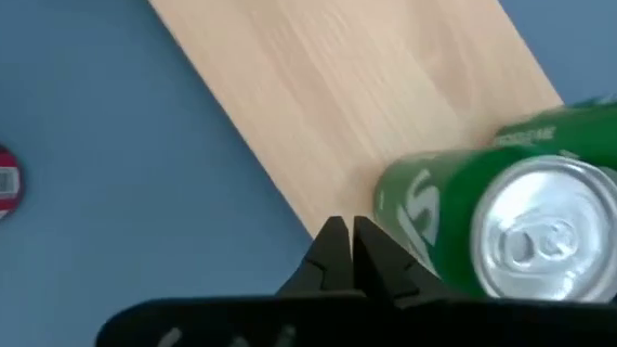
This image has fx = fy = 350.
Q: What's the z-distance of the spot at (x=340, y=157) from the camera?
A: The spot at (x=340, y=157) sits about 219 mm away.
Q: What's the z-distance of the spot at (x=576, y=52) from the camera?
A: The spot at (x=576, y=52) sits about 281 mm away.
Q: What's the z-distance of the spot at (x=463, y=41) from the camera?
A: The spot at (x=463, y=41) sits about 229 mm away.
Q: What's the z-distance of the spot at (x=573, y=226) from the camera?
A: The spot at (x=573, y=226) sits about 101 mm away.
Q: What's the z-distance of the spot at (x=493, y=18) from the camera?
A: The spot at (x=493, y=18) sits about 231 mm away.
